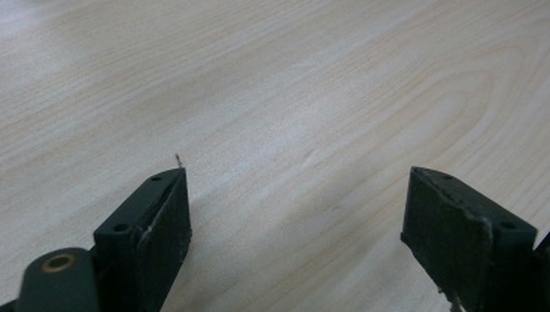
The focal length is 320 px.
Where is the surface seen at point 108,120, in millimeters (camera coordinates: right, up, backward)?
(-62, 13, -120)

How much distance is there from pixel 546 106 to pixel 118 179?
19.3cm

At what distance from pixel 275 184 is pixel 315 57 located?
0.211 feet

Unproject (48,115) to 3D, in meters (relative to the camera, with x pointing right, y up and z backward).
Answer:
(-0.083, 0.015, -0.117)

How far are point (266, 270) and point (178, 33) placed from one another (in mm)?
105

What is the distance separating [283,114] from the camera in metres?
0.133

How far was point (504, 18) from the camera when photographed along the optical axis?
7.04 inches

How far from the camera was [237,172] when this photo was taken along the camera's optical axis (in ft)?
0.392

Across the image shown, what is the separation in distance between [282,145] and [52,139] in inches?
3.26

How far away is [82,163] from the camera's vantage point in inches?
4.40

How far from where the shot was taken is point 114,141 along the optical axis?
11.7 cm

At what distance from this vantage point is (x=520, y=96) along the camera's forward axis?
0.157 m

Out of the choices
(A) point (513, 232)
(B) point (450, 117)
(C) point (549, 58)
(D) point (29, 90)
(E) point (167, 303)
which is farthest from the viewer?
(C) point (549, 58)

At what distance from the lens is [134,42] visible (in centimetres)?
13.6

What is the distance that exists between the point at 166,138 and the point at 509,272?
4.25 inches

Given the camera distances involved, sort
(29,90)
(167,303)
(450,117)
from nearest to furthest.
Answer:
(167,303), (29,90), (450,117)

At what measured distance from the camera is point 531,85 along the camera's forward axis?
0.161 meters

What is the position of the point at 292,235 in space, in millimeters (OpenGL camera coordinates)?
(6, -28, -113)

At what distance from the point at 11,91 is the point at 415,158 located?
0.158 metres

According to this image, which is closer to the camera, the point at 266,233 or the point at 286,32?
the point at 266,233

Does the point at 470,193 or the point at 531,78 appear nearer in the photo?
the point at 470,193

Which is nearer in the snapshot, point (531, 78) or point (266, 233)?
point (266, 233)

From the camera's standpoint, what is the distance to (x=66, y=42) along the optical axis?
0.131m
